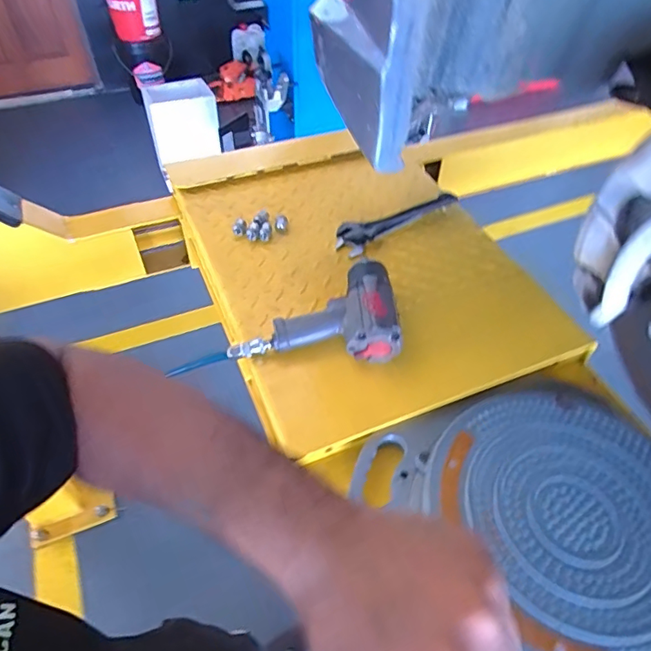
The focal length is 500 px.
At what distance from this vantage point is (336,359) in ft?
2.316

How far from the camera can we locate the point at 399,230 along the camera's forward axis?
3.003ft

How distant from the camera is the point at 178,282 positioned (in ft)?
3.625

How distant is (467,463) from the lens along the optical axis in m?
0.611

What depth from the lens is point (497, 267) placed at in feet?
2.853

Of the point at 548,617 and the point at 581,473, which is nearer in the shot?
the point at 548,617

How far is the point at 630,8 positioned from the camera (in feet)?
1.793

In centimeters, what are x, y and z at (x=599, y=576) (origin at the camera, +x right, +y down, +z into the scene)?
(29.2, 26.8, 53.5)

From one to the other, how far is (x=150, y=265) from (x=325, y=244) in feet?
1.367

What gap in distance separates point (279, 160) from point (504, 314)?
552 millimetres

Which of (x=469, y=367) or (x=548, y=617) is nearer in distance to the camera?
(x=548, y=617)

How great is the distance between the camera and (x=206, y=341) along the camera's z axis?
0.776 metres

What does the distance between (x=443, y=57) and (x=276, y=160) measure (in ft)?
1.753

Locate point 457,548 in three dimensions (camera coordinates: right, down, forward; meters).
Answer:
(0.062, 0.105, 0.237)

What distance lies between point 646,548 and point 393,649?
0.490 m

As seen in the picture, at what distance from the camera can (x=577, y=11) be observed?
1.794 feet

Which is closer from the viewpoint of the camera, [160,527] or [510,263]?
[510,263]

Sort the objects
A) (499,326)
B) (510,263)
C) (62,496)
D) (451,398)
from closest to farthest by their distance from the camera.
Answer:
(451,398) < (499,326) < (510,263) < (62,496)

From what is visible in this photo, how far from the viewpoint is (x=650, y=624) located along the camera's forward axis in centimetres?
50.5

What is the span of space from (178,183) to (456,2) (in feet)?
2.167

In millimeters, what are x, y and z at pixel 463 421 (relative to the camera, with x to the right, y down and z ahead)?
(180, 125, 656)

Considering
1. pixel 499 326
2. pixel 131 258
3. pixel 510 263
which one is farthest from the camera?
pixel 131 258

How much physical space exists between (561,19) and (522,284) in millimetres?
399
